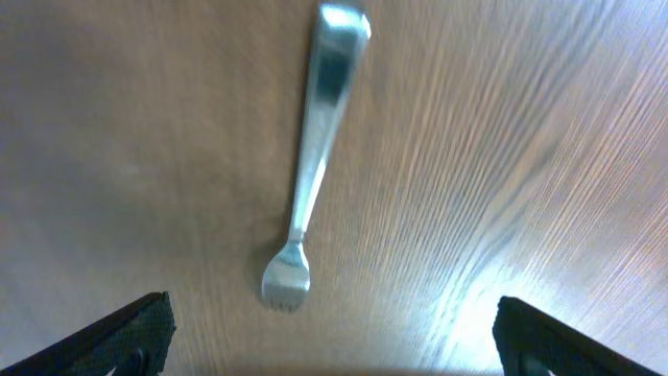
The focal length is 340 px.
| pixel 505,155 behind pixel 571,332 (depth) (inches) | 3.7 |
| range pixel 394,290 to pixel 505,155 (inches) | 4.2 |
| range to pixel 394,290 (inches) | 8.6 |
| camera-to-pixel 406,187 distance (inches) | 6.9 |
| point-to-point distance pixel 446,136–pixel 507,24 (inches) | 2.0 |
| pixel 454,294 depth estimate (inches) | 8.6 |
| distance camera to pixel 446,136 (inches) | 6.3 |
